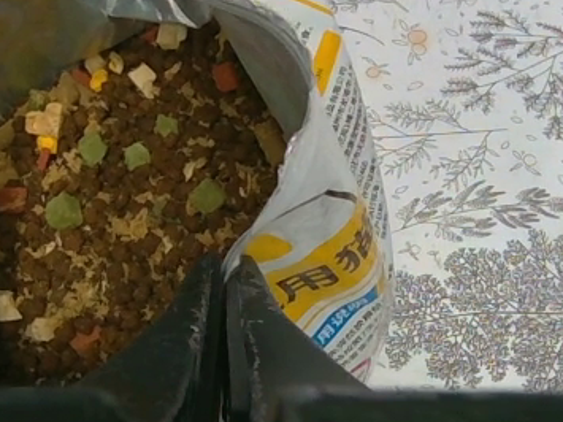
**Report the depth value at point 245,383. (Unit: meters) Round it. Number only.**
0.08

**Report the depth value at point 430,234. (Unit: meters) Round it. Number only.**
0.44

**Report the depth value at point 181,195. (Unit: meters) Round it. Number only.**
0.27

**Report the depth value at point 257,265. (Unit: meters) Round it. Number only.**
0.14

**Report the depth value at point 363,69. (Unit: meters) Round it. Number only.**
0.47

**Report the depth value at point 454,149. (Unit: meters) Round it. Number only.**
0.45

